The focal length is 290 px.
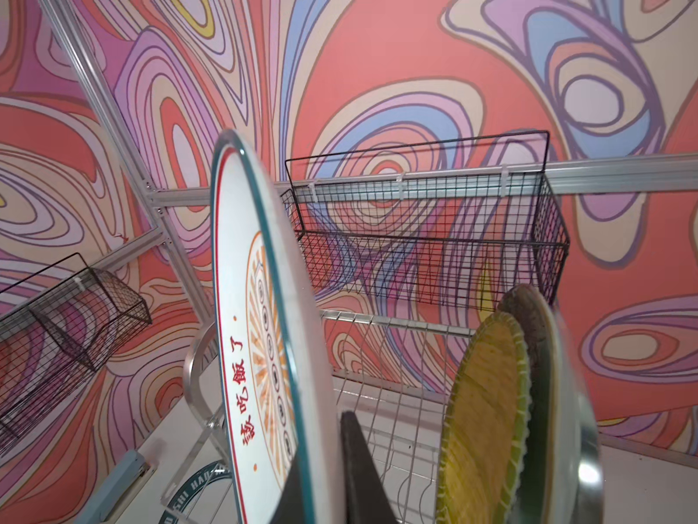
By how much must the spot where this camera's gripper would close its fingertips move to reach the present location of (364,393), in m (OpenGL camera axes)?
(0.040, -0.238, -0.598)

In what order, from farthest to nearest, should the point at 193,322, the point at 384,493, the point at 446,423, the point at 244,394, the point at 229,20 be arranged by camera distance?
the point at 193,322 > the point at 229,20 > the point at 446,423 > the point at 244,394 > the point at 384,493

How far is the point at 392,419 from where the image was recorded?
62.8cm

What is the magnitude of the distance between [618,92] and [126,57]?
79.7 centimetres

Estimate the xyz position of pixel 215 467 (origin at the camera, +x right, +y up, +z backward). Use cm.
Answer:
(-27.2, -38.8, -57.4)

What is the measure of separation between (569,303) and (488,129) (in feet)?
0.94

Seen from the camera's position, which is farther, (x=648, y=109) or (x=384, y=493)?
(x=648, y=109)

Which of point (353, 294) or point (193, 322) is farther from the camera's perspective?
point (193, 322)

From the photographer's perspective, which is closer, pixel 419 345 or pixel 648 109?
pixel 648 109

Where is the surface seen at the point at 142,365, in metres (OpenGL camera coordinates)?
(-0.529, -0.249, -0.712)

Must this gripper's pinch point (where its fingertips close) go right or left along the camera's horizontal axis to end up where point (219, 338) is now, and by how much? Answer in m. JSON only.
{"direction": "left", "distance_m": 0.089}

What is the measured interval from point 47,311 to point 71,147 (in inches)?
12.29

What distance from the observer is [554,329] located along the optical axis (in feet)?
0.56

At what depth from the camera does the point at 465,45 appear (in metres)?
0.38

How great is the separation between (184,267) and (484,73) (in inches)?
30.87

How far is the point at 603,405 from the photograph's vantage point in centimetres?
54.9

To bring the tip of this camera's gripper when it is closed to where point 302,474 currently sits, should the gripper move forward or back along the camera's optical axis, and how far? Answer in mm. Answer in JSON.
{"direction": "back", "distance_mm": 32}

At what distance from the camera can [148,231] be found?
2.290 feet

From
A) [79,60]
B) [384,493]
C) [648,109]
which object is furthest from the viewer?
[79,60]

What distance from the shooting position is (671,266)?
0.41 m

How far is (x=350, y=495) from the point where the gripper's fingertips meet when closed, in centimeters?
3.2

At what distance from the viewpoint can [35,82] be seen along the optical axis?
0.50 m

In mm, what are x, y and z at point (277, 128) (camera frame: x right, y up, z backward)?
(-131, 224, -518)

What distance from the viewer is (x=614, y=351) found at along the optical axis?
49.7 cm

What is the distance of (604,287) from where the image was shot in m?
0.46

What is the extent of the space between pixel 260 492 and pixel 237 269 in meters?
0.12

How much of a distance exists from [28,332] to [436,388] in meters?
0.82
